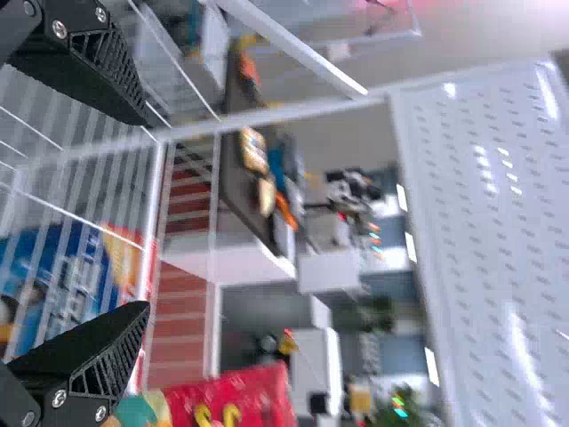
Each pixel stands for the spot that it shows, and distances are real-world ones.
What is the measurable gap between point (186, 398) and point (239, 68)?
56.38 inches

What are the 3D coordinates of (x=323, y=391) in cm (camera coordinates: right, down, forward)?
(29.4, 153.4, 295.5)

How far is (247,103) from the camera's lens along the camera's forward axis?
5.069 ft

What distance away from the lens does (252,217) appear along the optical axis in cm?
135.5

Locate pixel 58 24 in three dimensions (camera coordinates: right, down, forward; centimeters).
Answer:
(-6.1, -5.0, 9.2)

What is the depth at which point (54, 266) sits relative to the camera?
16.14 inches

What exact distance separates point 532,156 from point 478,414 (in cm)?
26.5

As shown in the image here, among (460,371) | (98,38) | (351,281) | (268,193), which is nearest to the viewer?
(98,38)

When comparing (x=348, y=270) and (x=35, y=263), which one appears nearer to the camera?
(x=35, y=263)

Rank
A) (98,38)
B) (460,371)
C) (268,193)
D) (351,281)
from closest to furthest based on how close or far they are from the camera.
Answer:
(98,38), (460,371), (268,193), (351,281)

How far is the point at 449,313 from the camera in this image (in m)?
0.338

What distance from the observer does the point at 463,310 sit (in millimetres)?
336

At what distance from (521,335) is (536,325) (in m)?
0.017

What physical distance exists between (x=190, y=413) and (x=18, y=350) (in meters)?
0.202

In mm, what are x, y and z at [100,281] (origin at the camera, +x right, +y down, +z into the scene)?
(-229, 86, 424)

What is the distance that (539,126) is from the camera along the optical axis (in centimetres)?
38.2

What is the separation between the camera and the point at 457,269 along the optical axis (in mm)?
351

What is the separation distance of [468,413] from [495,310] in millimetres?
95

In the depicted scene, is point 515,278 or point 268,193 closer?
point 515,278

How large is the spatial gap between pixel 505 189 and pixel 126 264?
45.4 centimetres

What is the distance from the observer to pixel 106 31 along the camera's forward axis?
0.359 feet

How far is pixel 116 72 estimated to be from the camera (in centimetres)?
11.6
